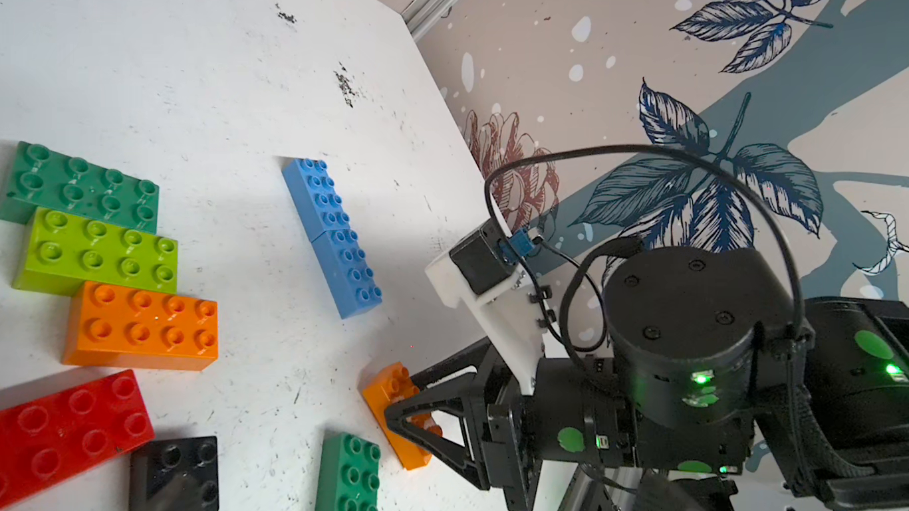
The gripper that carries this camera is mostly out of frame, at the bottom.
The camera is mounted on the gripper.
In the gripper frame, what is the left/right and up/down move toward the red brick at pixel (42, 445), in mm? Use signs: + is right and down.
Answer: [-142, 53]
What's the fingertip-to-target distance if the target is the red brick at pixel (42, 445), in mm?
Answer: 162
